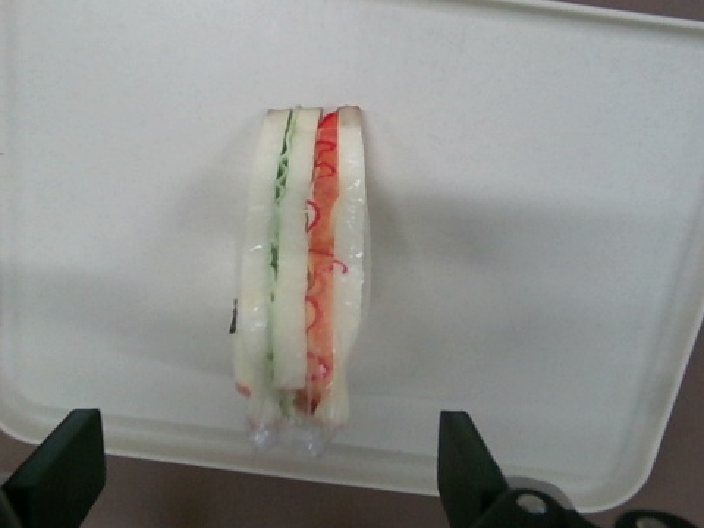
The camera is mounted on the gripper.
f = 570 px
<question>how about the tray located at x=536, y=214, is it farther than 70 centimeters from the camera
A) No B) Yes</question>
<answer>A</answer>
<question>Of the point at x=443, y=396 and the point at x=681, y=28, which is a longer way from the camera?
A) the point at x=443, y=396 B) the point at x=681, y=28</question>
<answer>A</answer>
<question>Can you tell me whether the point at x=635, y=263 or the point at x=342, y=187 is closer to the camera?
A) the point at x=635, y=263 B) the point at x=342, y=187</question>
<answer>B</answer>
